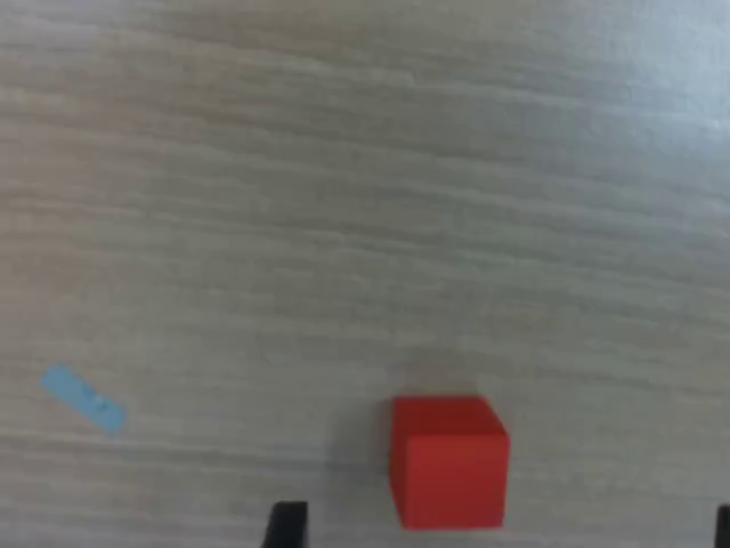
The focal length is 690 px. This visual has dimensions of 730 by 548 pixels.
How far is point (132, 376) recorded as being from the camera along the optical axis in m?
0.184

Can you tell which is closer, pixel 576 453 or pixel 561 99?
pixel 561 99

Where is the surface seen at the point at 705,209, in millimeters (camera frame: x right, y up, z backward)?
(92, 18, -190)

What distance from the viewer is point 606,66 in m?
0.179

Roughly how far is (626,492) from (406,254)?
0.322 feet

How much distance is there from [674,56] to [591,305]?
0.067 metres

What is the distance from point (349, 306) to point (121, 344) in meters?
0.060

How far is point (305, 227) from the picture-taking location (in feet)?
0.591

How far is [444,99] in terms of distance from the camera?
0.177 m

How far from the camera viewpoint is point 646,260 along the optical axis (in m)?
0.191

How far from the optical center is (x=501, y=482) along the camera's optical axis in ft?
0.566

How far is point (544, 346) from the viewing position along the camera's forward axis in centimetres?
19.4

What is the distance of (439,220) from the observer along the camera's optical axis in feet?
0.601

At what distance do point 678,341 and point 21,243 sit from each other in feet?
0.579

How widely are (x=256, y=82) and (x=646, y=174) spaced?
104mm

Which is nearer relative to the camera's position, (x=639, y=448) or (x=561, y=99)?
(x=561, y=99)

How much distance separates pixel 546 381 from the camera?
7.73 inches

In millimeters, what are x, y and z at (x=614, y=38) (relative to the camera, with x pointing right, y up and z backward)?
(63, 60, -177)

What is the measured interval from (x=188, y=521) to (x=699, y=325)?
0.500ft

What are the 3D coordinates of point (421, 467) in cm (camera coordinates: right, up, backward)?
(1.4, -4.6, -17.0)
